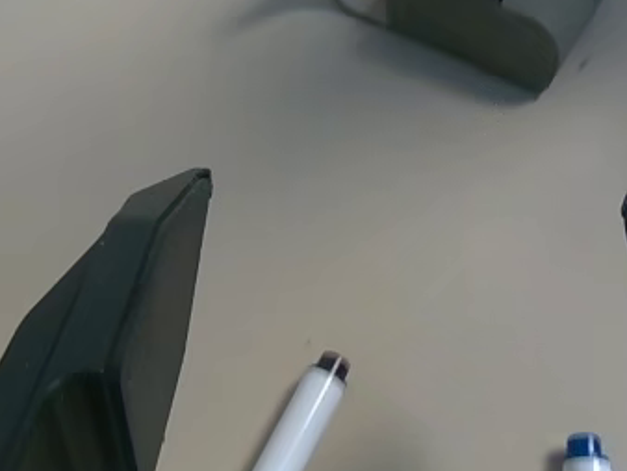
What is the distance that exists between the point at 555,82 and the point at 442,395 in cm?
11.4

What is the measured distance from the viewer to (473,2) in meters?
0.214

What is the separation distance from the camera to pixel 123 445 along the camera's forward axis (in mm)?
90

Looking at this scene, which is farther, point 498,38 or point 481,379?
point 498,38

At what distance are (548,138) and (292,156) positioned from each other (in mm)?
79

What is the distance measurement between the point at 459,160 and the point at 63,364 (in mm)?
155

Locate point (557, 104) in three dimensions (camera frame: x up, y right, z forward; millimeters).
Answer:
(42, 78, 227)

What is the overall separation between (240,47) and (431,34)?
65 millimetres

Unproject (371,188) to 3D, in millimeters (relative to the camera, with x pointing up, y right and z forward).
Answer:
(14, 17, 212)

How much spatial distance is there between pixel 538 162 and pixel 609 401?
73 millimetres

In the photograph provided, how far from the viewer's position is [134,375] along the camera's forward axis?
0.295ft

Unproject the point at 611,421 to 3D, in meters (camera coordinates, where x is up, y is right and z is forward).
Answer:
(-0.044, 0.071, 0.173)

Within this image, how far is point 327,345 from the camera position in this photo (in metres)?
0.188

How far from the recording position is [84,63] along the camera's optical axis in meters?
0.245

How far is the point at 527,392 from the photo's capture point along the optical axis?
7.02 inches

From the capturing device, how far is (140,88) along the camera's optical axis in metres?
0.238

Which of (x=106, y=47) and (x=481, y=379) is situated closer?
(x=481, y=379)

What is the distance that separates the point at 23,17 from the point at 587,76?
19.7cm

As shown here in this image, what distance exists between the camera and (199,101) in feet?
0.766

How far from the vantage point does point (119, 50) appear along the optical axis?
0.248 metres
